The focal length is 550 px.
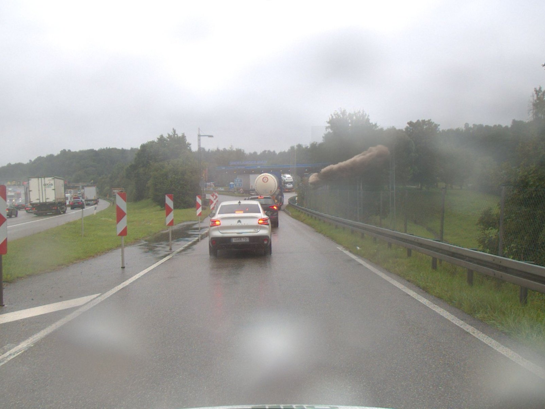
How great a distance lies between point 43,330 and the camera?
8048 mm

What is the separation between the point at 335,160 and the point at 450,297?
25592mm

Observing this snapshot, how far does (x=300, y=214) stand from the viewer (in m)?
39.4

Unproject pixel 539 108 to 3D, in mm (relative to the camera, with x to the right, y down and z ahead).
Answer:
(5175, -1780, 10720)

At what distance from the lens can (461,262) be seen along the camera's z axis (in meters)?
9.34

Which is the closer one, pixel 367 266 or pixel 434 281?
pixel 434 281

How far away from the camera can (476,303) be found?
8.12m

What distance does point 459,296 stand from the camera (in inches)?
342

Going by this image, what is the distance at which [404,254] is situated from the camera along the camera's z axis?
45.2 feet

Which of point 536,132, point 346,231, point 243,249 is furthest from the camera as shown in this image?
point 346,231

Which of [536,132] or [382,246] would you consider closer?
[536,132]

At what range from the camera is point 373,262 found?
43.3 ft

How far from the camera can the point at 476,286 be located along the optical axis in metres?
9.20

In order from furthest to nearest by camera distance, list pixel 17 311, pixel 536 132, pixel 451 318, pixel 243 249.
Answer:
pixel 243 249 → pixel 536 132 → pixel 17 311 → pixel 451 318

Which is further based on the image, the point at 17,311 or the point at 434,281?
the point at 434,281

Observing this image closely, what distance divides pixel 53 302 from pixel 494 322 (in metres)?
6.27

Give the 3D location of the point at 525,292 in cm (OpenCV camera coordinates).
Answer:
(358, 119, 785)

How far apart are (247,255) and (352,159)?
20.8 metres

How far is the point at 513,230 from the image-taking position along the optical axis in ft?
35.4

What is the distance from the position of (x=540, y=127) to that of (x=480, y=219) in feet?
6.25

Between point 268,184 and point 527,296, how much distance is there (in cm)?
4240

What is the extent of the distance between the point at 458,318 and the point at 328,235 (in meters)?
15.7

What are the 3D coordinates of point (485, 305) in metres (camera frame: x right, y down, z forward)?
(3.07, 1.38, 7.96)
